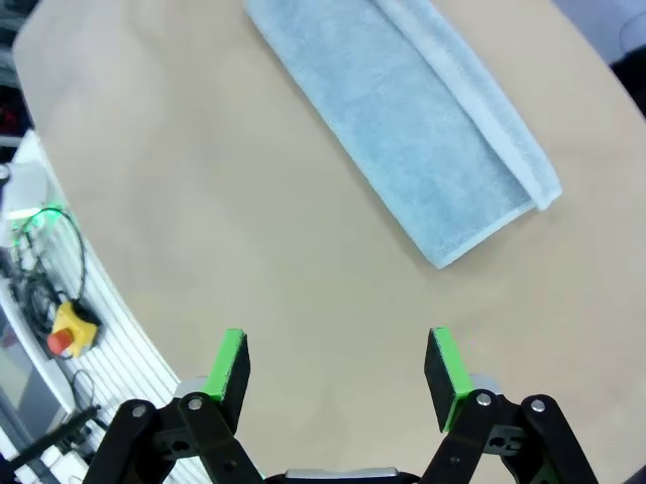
Tell me the distance from the viewpoint to the towel at (403,121). Roughly is fine.
0.32 meters from the camera.
What's the depth to the point at (514,205)? Roughly is fine.
I'd estimate 0.30 meters.
Given 1 meter, is the point at (65,433) nearer the camera than that?
yes
Check whether the point at (86,183) lies at a greater depth than the point at (83,289).
no
i need the depth for the point at (518,291)
Roughly is fine.
0.31 meters from the camera.
Let me know the depth of the point at (564,438). Roughly is fine.
It's 0.07 meters away.
The point at (175,78) is how far from the camera? Roughly is fine.
Depth: 0.36 meters.
I'd like to know the distance between the towel at (403,121) and the point at (175,78). Roughly is fine.
approx 0.26 meters
